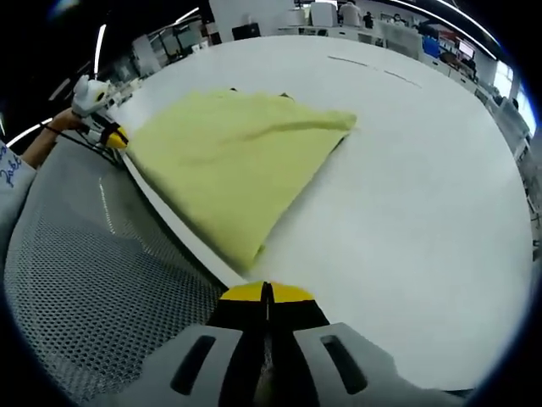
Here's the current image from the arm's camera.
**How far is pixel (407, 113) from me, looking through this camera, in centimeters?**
That's 19.9 cm.

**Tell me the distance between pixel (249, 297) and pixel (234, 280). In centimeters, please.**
Close to 3.9 cm.

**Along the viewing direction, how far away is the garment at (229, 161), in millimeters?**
191 mm, roughly.

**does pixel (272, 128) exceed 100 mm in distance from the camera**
yes

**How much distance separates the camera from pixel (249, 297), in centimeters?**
It's about 8.8 cm away.

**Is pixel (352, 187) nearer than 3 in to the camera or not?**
no

